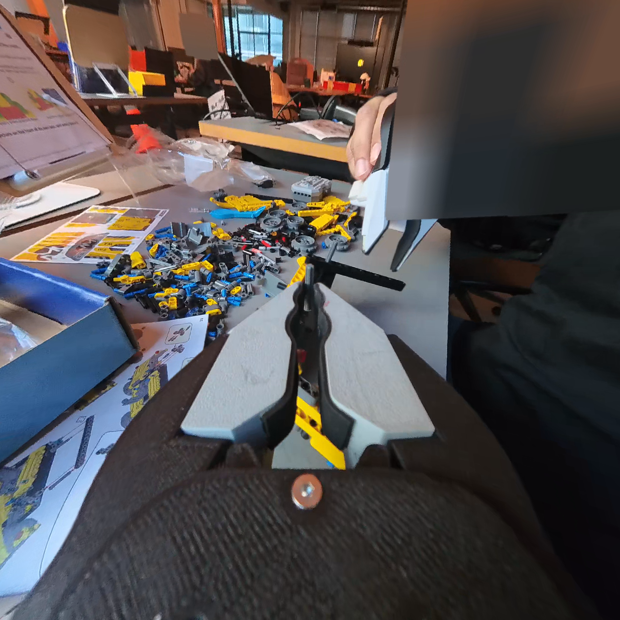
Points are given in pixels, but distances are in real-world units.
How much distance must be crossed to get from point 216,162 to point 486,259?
0.587m

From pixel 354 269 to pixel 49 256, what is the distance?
38.5 cm

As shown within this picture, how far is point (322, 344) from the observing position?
0.097 metres

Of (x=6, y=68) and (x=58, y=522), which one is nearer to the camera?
(x=58, y=522)

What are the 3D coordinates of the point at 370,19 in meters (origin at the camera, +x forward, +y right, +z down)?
(4.990, 1.162, -5.572)

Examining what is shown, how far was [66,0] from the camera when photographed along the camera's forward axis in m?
1.210

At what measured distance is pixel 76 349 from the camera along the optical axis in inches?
6.74

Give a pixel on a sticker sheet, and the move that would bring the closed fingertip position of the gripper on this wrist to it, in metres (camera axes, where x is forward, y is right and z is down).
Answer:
[97, 235], offset (0.229, -0.311, -0.095)

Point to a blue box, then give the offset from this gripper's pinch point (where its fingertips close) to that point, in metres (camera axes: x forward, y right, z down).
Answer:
(60, 362), offset (0.012, -0.158, 0.048)

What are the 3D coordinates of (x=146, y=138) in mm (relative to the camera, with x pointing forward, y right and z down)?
(1675, -1051, -1107)

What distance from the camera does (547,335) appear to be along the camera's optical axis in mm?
237

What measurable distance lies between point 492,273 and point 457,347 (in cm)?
20.2

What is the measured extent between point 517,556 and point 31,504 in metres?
0.215

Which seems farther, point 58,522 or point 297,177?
point 297,177

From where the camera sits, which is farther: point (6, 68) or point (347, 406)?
point (6, 68)

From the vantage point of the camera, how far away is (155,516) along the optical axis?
0.046 m

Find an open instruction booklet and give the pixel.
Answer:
[134, 402]

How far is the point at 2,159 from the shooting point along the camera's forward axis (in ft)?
1.037

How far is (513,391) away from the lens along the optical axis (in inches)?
9.57

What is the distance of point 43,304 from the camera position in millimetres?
231
